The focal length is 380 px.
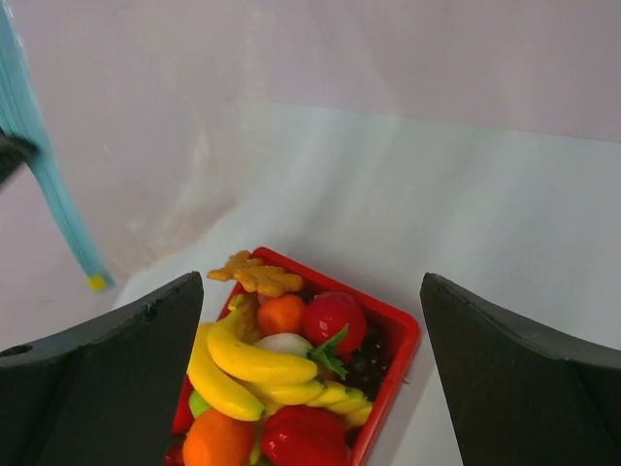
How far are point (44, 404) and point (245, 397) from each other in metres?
0.367

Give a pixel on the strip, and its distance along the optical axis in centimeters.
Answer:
(44, 166), 18.8 centimeters

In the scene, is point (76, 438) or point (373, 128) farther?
point (373, 128)

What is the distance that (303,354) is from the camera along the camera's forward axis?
43.2cm

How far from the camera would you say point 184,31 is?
0.788 m

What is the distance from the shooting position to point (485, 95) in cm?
51.7

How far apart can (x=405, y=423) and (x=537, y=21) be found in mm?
473

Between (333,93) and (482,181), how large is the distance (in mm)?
324

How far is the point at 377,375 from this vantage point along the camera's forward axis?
471 mm

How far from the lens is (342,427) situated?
432 millimetres

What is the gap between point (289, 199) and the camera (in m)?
0.735

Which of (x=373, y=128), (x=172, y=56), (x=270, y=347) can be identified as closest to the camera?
(x=270, y=347)

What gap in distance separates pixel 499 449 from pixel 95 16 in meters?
0.932

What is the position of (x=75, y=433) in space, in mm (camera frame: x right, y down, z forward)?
(-46, 39, 74)

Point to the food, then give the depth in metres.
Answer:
(280,370), 0.402 metres

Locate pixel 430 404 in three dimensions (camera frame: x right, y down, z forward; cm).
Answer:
(14.8, 21.1, 46.6)

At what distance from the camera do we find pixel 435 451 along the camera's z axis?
44.4cm

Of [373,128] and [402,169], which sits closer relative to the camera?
[402,169]

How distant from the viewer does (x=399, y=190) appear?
61.6cm
